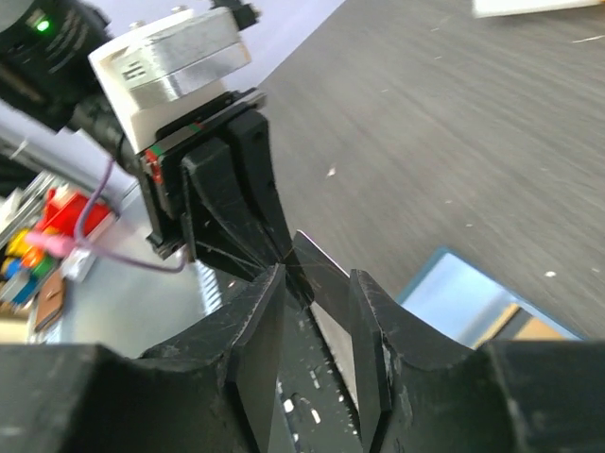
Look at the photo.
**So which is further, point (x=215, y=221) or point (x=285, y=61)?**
point (x=285, y=61)

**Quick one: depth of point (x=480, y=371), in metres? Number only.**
0.035

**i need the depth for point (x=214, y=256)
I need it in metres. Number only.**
0.267

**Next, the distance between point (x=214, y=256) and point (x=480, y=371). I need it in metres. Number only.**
0.243

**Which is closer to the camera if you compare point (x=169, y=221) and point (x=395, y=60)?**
point (x=169, y=221)

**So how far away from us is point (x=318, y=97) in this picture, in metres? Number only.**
0.599

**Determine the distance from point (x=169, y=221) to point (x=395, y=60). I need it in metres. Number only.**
0.409

